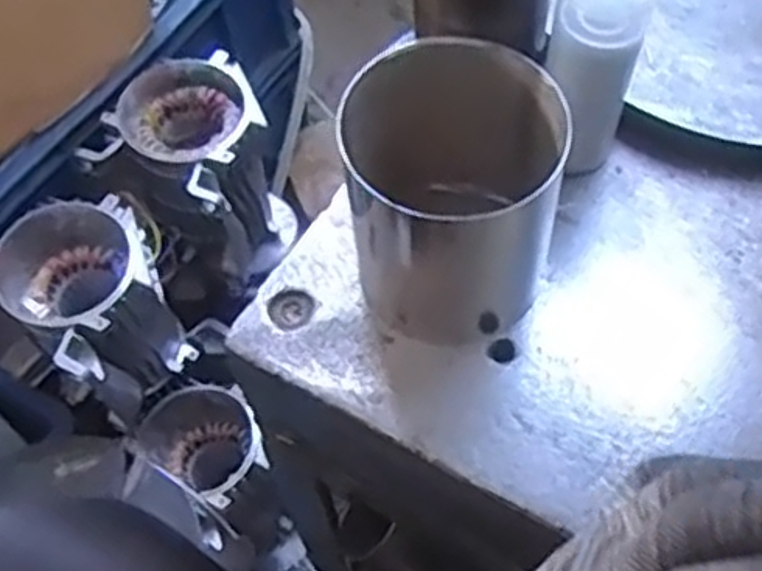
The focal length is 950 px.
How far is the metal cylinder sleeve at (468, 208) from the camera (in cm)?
42.1
